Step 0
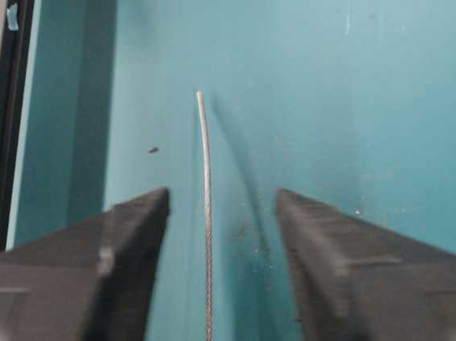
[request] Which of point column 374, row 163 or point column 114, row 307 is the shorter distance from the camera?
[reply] Point column 114, row 307.
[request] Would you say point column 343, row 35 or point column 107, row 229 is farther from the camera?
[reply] Point column 343, row 35.
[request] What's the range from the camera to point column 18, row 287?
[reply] 8.5 cm.
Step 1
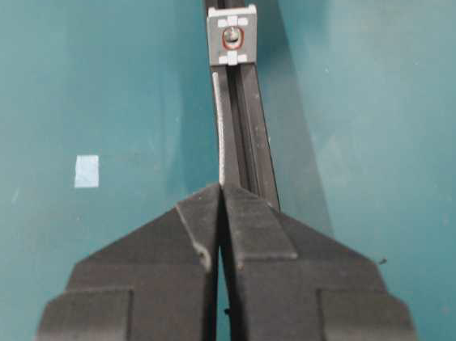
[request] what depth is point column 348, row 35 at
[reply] 30.0 cm.
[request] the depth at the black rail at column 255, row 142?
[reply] 20.5 cm.
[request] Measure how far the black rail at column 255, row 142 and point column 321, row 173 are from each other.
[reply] 5.2 cm.
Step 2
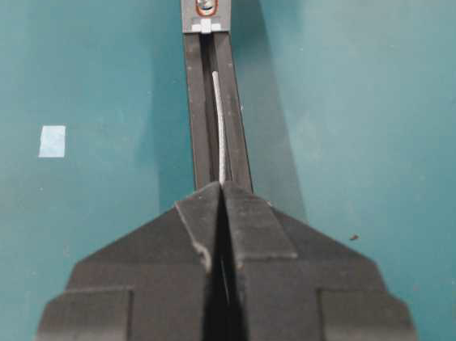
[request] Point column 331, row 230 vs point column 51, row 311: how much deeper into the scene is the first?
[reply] 13.8 cm.
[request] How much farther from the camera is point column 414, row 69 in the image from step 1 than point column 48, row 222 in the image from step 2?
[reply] 7.6 cm.
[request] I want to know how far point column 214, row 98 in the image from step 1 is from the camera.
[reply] 22.1 cm.
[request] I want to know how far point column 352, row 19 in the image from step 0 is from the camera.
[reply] 21.8 cm.
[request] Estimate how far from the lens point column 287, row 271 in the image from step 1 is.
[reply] 9.1 cm.
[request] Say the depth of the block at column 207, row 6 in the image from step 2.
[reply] 21.3 cm.
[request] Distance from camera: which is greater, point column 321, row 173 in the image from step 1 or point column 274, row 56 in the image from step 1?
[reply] Point column 274, row 56 in the image from step 1.
